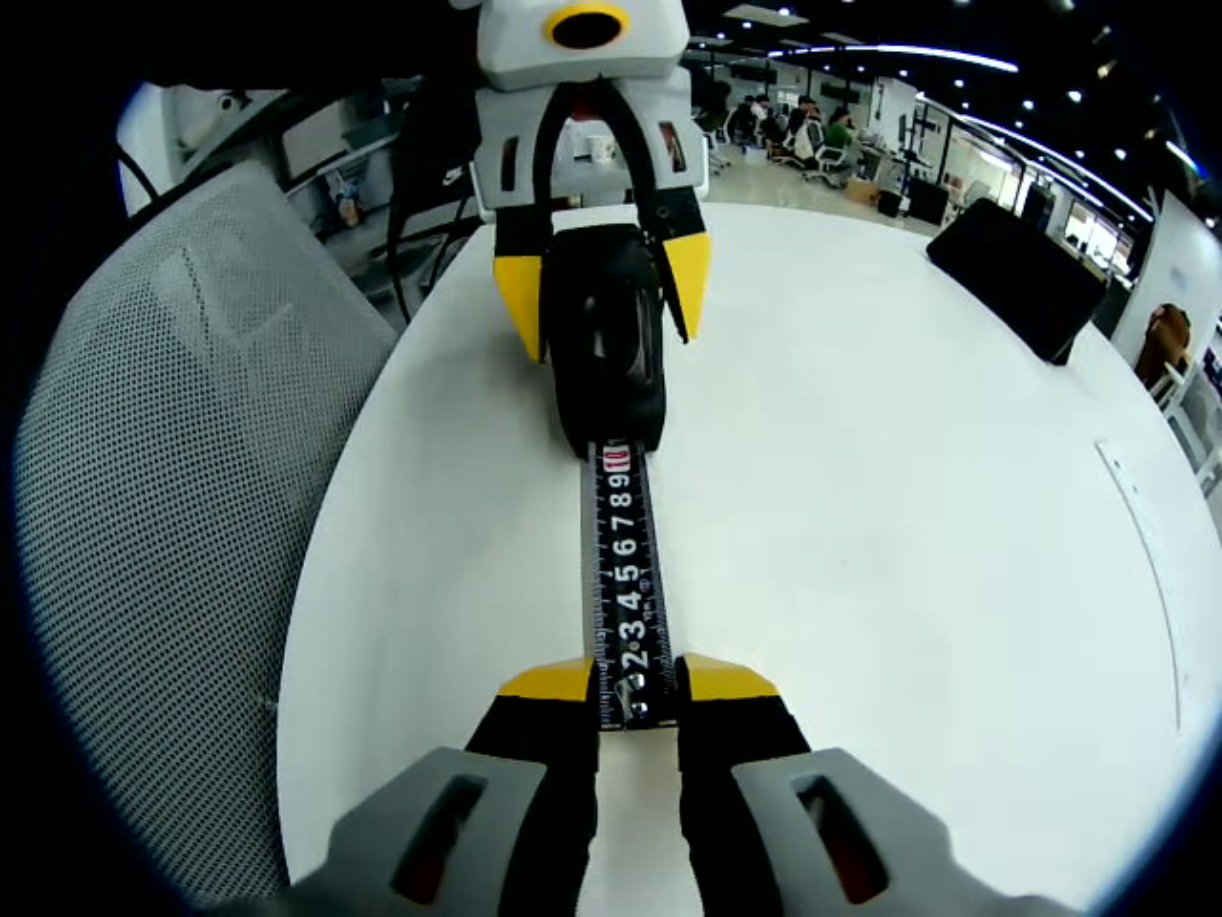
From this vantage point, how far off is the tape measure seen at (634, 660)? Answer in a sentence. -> Seen from the camera, the tape measure seen at (634, 660) lies at a depth of 0.116 m.
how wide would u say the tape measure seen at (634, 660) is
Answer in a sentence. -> The width of the tape measure seen at (634, 660) is 0.023 m.
